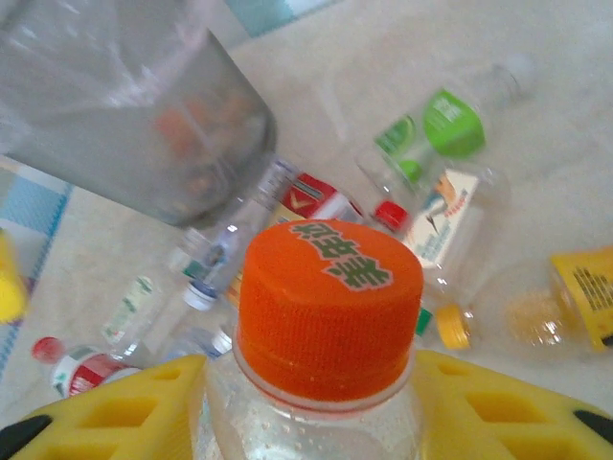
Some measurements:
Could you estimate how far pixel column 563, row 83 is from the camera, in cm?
Pixel column 563, row 83 sits 33 cm from the camera.
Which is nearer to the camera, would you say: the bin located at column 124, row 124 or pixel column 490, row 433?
Measured from the camera, the closer of the bin located at column 124, row 124 and pixel column 490, row 433 is pixel column 490, row 433.
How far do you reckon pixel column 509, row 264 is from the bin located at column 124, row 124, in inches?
Going straight from pixel column 509, row 264 to the bin located at column 124, row 124 covers 13 in.
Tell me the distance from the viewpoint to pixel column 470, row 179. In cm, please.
In this image, the depth of pixel column 470, row 179 is roughly 27 cm.
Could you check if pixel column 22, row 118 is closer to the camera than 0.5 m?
yes
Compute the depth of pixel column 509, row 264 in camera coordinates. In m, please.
Measured from the camera, pixel column 509, row 264 is 0.29 m away.
